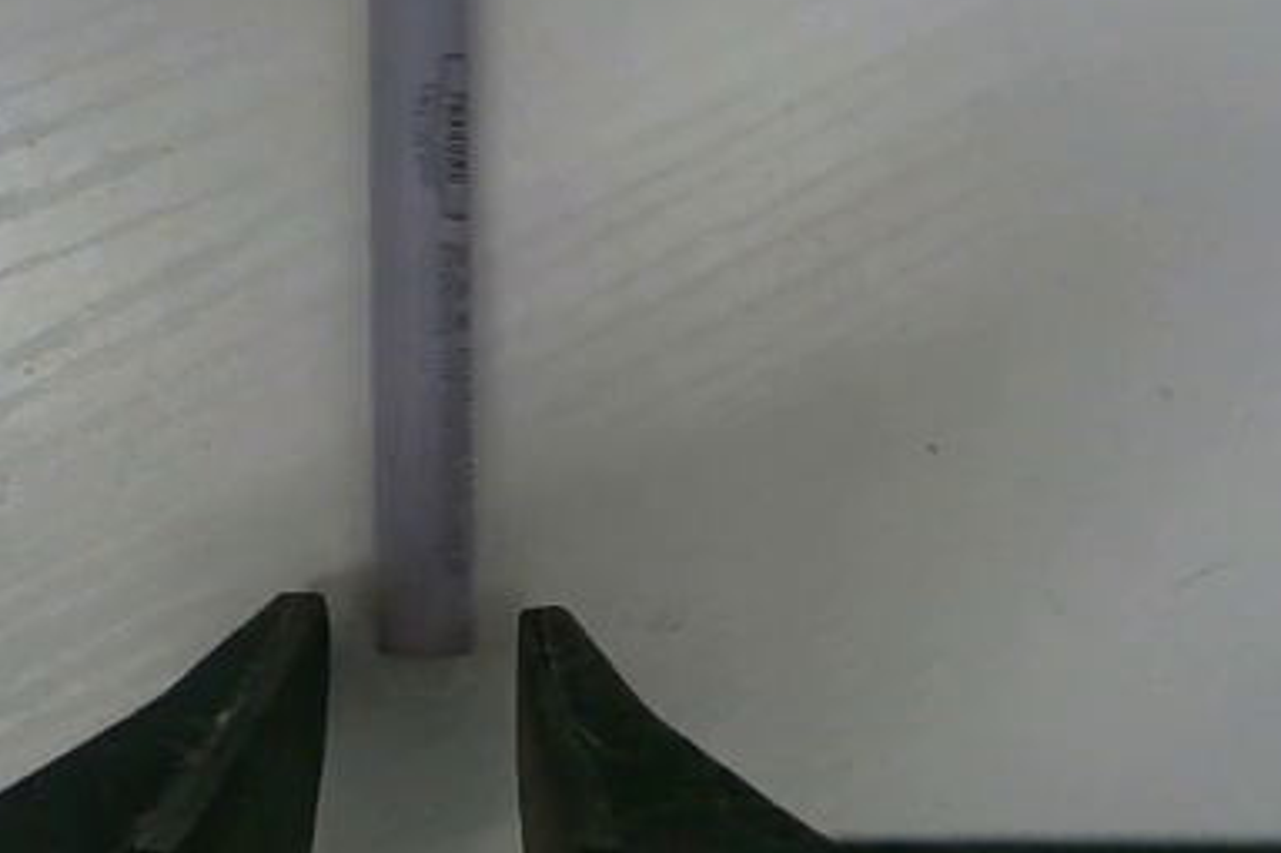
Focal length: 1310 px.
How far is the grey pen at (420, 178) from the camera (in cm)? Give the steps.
Physical size ≈ 1.0 cm
Endpoints: (368, 179), (469, 178)
Apparent size = sqrt((469 - 368)^2 + (179 - 178)^2) = 101 px
Distance = focal length * physical size / apparent size = 1310 * 1.0 / 101 = 13.0 cm
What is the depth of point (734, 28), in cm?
14.0
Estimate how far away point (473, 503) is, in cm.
14.4
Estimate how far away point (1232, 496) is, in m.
0.156
